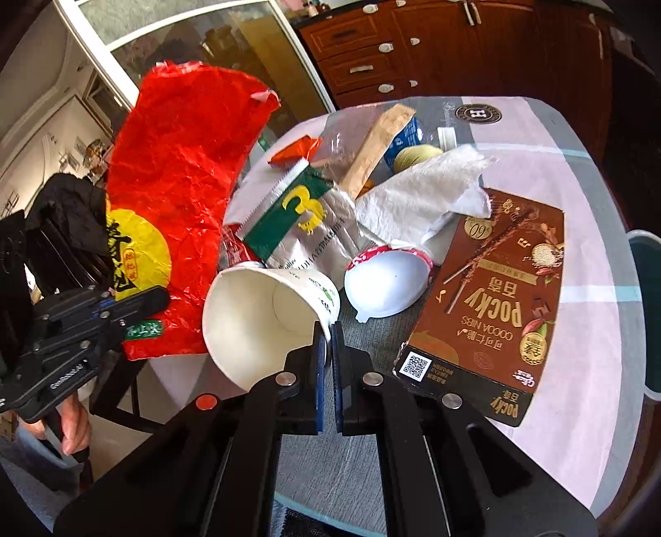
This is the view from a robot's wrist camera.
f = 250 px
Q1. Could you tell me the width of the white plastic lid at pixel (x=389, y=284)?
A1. roughly 74 mm

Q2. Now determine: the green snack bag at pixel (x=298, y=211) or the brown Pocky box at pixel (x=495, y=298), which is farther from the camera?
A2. the green snack bag

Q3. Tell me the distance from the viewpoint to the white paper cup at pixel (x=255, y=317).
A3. roughly 150 mm

